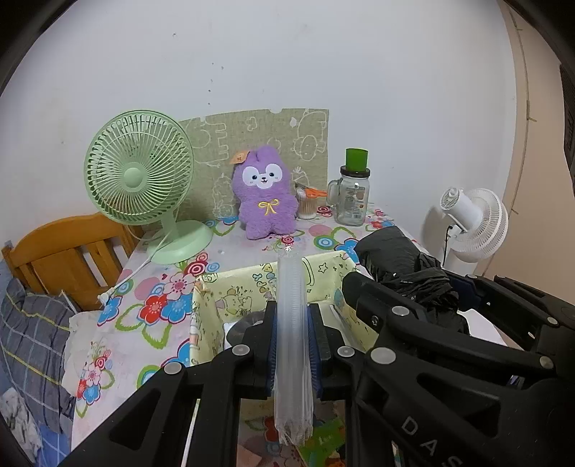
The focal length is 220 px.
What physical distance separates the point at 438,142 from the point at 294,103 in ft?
1.750

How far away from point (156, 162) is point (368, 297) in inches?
14.10

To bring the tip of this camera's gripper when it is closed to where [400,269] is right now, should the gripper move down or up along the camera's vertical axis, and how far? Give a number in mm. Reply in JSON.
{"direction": "up", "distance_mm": 25}

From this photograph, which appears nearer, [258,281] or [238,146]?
[258,281]

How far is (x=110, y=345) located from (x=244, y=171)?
447 mm

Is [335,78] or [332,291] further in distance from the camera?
[335,78]

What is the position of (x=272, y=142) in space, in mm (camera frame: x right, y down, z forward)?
(-45, -276, 513)

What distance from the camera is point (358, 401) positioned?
2.06 inches

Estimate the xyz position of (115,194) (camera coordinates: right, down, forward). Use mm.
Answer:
(-299, -98, 282)

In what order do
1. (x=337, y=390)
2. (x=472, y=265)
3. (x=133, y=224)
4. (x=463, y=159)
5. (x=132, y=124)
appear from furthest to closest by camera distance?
1. (x=472, y=265)
2. (x=463, y=159)
3. (x=133, y=224)
4. (x=132, y=124)
5. (x=337, y=390)

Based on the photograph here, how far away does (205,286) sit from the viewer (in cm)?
25.0

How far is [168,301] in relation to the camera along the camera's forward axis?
13.55 inches

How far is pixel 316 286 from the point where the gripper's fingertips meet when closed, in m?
0.171

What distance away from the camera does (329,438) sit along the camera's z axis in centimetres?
15.7

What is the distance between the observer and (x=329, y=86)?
448 mm

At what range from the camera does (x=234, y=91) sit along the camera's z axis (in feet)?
1.364

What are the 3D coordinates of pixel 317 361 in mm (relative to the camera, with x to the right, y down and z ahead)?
(10, 41, 74)

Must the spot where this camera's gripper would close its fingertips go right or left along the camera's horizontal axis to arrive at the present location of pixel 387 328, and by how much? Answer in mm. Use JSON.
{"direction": "right", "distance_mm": 34}

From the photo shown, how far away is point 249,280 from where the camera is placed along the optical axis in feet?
0.867

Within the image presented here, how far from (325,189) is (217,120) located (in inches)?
13.91

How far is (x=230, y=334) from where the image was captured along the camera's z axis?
0.253 m

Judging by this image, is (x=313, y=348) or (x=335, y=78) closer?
(x=313, y=348)

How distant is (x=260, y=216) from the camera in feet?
1.550

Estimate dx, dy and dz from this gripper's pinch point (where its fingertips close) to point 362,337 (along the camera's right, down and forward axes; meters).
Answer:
(0.089, 0.071, 0.117)

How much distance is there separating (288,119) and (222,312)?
469mm

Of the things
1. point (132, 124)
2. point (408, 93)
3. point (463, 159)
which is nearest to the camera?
point (132, 124)

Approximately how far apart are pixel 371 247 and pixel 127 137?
0.378 meters
